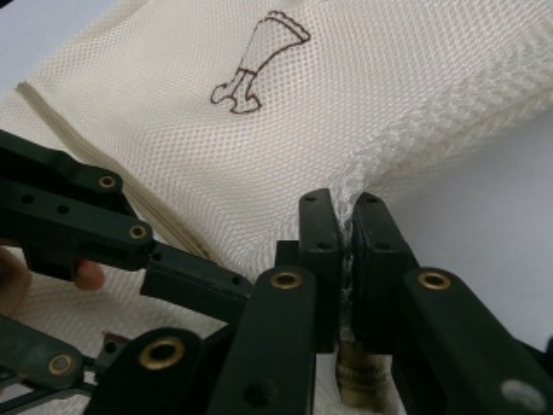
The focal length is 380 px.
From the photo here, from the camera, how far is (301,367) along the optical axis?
5.1 centimetres

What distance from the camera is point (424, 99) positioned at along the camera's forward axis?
186 mm

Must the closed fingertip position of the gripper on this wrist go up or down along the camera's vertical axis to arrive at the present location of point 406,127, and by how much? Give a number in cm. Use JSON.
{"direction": "up", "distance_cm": 3.2}

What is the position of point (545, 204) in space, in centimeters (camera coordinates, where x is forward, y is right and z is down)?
(15.3, 11.6, -0.1)

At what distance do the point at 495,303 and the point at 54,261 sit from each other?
169 mm

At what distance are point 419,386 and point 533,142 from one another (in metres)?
0.16

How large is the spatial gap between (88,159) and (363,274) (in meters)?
0.23

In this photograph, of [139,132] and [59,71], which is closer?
[139,132]

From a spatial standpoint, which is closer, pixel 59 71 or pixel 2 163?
pixel 2 163

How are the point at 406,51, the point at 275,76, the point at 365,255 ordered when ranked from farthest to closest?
the point at 275,76 → the point at 406,51 → the point at 365,255

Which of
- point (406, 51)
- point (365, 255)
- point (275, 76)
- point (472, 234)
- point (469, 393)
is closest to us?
point (469, 393)

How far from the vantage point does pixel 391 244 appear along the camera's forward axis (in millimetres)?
76

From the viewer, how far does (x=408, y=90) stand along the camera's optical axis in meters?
0.20

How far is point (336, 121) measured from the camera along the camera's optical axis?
8.28 inches

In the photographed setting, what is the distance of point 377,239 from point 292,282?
0.81 inches

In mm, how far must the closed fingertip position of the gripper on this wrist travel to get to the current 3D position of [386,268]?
38

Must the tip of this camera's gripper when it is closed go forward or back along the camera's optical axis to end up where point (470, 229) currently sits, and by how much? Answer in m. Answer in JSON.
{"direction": "forward", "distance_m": 0.046}

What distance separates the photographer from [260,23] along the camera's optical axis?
10.84 inches

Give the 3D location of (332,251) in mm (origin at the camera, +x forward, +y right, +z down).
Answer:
(77, 12, 9)

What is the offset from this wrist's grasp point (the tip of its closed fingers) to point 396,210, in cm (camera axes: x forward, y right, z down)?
(6.1, 3.9, -0.5)

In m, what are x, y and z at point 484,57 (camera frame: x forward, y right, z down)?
(0.164, 0.095, -0.069)

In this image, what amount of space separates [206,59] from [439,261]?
21.7cm

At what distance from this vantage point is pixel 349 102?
213 millimetres

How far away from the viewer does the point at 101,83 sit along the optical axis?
0.30m

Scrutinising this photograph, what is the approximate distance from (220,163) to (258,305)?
16.1cm

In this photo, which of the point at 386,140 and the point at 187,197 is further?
the point at 187,197

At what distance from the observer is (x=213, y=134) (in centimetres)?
23.1
